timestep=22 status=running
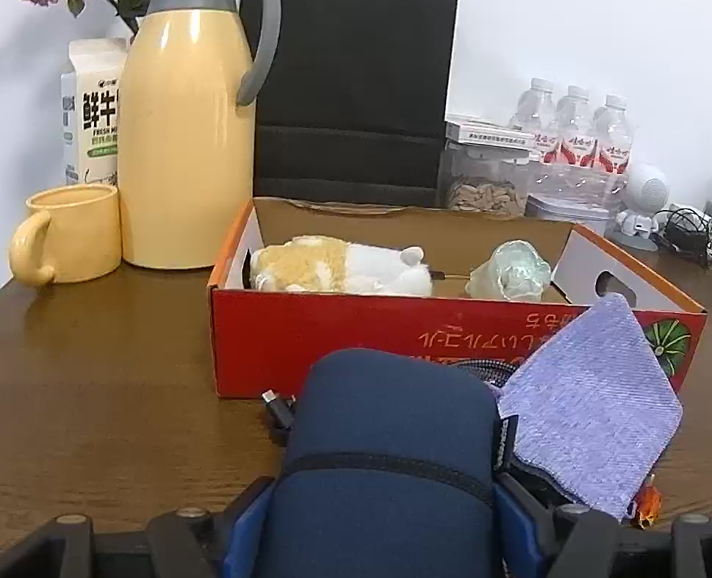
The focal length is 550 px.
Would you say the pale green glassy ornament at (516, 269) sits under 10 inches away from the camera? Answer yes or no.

No

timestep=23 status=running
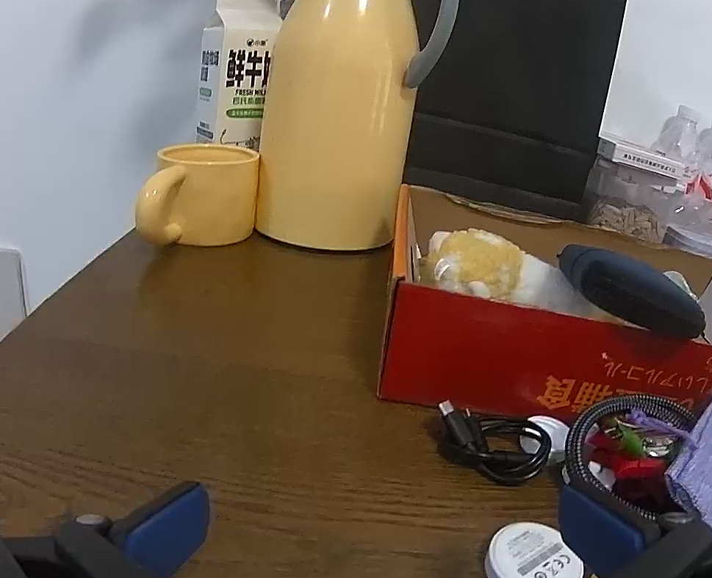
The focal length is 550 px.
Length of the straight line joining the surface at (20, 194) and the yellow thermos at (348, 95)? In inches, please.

24.6 inches

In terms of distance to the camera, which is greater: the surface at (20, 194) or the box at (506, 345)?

The surface at (20, 194)

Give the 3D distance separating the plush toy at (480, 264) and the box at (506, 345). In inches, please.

3.2 inches

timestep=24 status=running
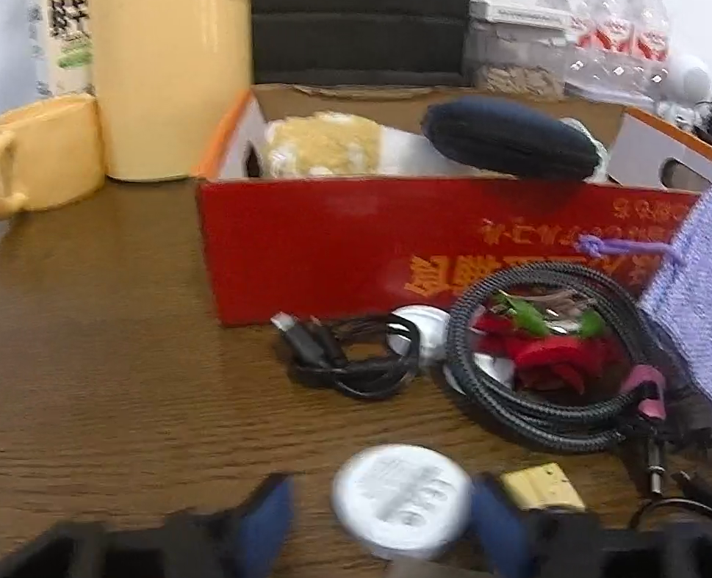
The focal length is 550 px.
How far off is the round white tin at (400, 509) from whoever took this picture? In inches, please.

6.0 inches

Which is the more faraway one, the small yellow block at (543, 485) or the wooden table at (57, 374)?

The wooden table

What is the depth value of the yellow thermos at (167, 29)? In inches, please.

14.6 inches

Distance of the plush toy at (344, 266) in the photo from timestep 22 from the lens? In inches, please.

16.1 inches

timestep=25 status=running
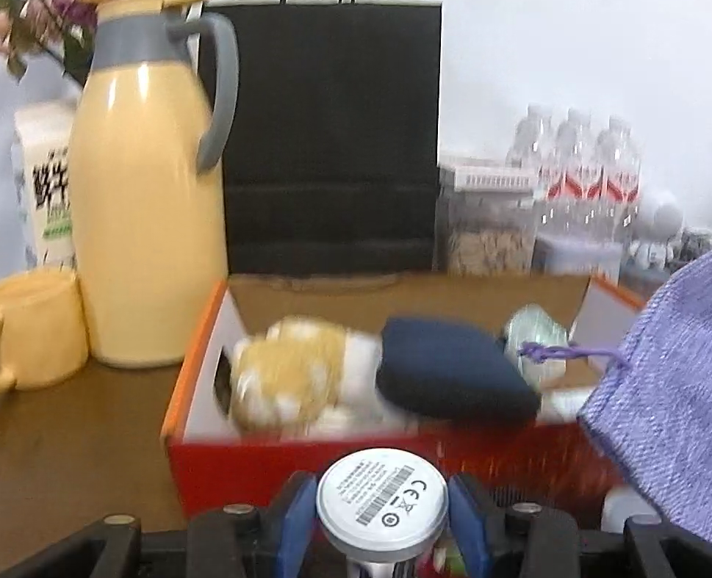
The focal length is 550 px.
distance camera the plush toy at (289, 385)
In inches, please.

12.0 inches

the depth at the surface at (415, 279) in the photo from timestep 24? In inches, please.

9.5 inches

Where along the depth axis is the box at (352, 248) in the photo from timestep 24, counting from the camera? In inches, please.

9.1 inches

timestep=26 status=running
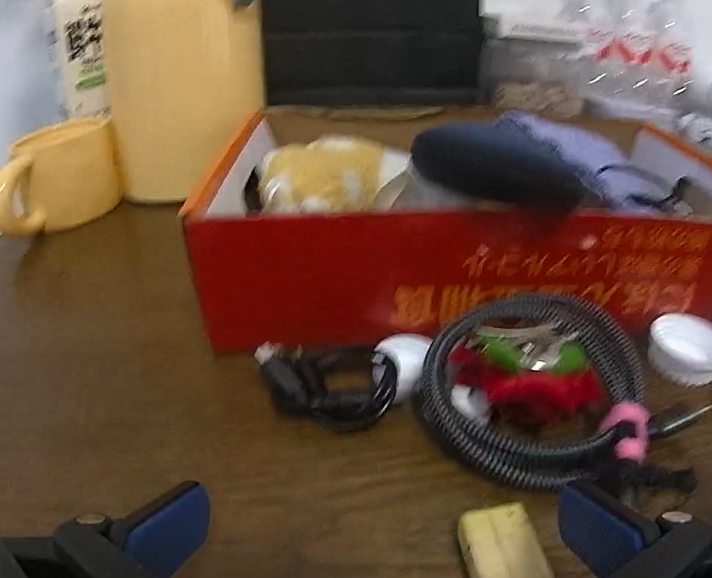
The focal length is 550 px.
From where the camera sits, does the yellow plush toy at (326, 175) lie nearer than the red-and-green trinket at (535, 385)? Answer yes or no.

No

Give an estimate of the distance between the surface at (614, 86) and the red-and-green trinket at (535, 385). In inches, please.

22.9 inches

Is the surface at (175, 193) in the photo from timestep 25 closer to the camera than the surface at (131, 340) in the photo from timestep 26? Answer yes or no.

No

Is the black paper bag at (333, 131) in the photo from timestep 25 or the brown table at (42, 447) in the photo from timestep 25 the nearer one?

The brown table

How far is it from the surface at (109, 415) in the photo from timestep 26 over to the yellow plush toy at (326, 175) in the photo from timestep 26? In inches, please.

6.5 inches

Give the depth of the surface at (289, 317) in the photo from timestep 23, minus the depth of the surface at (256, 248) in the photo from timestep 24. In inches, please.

5.9 inches

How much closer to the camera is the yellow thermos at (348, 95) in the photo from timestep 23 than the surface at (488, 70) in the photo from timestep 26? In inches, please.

4.3 inches

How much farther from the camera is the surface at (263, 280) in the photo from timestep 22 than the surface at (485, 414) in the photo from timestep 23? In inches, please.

3.2 inches

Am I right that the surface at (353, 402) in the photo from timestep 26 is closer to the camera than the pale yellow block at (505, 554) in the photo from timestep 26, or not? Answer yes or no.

No

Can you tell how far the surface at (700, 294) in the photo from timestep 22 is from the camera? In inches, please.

23.6 inches

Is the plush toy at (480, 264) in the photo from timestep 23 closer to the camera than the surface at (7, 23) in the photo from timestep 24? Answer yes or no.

Yes

